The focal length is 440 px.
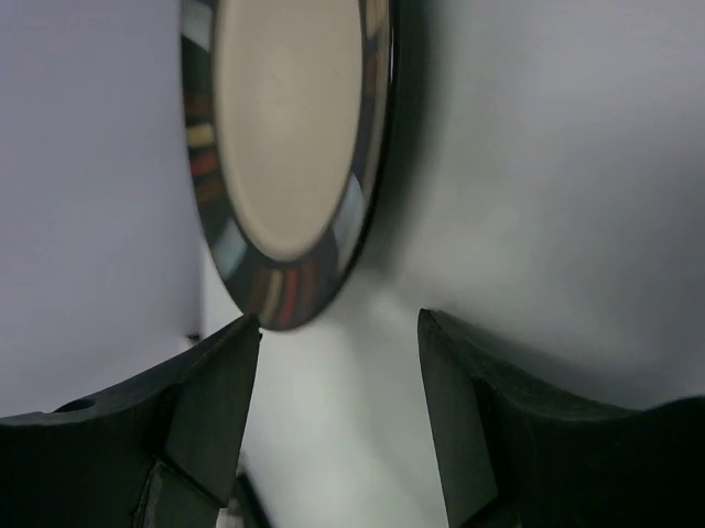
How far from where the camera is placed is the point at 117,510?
0.214ft

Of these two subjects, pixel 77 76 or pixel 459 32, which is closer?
pixel 459 32

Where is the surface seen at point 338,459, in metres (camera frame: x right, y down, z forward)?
(-0.008, 0.098, 0.221)

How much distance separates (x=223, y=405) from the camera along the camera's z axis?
10.6 cm

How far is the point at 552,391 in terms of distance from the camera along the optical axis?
0.080 metres

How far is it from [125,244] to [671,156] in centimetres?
44.0

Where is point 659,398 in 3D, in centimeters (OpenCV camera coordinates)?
(6.6, 2.9, 9.3)

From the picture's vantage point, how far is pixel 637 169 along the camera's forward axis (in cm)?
9.2

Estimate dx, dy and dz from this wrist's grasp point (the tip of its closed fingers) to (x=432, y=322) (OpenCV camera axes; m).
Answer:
(0.028, -0.003, -0.019)

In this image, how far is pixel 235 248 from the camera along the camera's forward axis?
253mm

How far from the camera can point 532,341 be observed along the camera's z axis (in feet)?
0.388

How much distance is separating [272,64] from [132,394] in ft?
0.586

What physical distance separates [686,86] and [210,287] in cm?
37.9

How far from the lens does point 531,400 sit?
7.4 cm

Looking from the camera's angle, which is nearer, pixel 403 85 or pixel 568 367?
pixel 568 367

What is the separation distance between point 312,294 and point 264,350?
5.25 inches

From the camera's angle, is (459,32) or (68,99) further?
(68,99)

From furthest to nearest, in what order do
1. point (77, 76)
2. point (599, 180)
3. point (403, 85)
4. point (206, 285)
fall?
point (206, 285)
point (77, 76)
point (403, 85)
point (599, 180)

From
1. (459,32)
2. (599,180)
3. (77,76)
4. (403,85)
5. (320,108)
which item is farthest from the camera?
(77,76)

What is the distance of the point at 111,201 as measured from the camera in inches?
15.58

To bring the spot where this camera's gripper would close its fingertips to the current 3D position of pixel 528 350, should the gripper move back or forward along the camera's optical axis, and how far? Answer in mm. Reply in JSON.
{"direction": "back", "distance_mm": 30}

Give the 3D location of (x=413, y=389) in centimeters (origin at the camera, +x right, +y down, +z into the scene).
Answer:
(2.2, 4.6, 16.3)

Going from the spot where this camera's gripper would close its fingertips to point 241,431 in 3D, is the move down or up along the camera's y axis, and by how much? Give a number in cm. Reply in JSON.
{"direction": "down", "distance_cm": 2.8}

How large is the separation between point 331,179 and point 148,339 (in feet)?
1.283

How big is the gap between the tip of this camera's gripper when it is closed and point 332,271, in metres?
0.021

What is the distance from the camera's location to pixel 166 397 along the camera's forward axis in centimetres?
8.0

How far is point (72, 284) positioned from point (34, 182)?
4.03 inches
